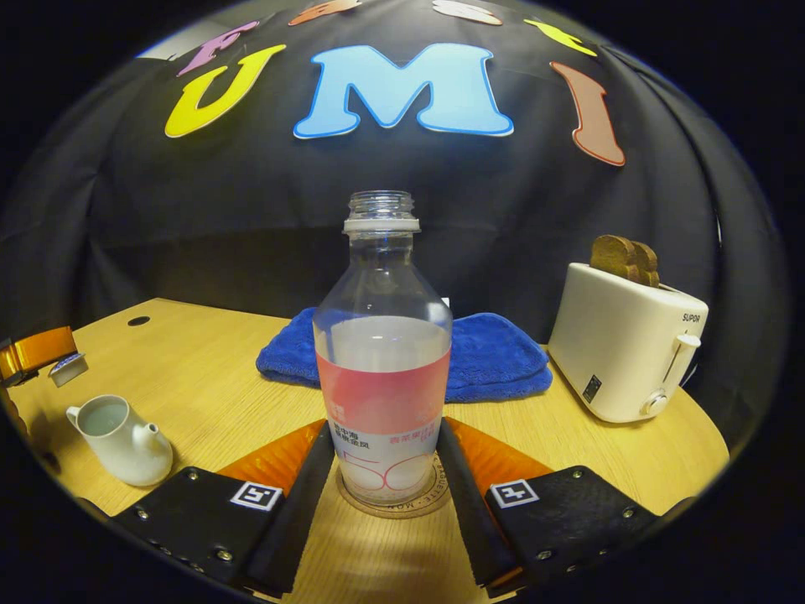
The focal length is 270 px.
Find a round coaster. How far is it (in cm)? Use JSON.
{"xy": [435, 496], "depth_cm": 13.7}
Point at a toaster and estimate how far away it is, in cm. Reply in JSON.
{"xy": [606, 334], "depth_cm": 20.3}
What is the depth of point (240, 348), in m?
0.356
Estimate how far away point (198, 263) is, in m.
0.480
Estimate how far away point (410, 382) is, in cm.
8.8
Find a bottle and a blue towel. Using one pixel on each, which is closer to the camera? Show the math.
Bottle: pixel (383, 317), depth: about 8.7 cm
Blue towel: pixel (499, 361), depth: about 27.6 cm
Depths: 8.7 < 27.6
Closer: bottle
